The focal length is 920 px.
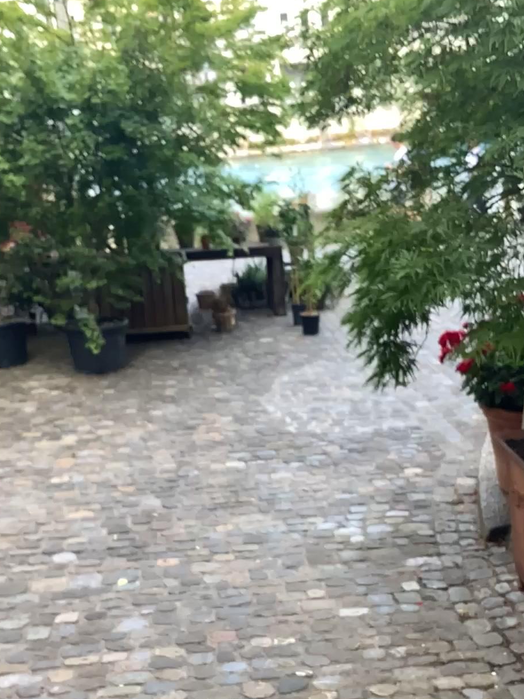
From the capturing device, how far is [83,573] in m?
3.77

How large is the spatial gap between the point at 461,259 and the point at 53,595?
83.6 inches

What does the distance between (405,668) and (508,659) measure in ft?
1.11

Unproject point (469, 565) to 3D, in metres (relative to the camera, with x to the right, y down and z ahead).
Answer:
(0.85, 0.88, 3.69)

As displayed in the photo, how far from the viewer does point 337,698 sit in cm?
277

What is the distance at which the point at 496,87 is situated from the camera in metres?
2.38

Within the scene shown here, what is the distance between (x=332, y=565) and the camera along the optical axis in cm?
376

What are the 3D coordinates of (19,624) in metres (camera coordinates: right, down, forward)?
(-0.89, 1.01, 3.35)

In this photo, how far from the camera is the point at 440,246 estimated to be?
2.52 metres

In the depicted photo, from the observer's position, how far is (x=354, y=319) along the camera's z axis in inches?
104

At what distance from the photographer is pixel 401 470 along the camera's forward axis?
15.9 feet

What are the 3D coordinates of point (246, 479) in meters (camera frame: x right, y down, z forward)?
(-0.08, 0.69, 4.86)

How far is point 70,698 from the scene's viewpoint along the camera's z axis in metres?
2.84

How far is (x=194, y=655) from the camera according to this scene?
3077 millimetres
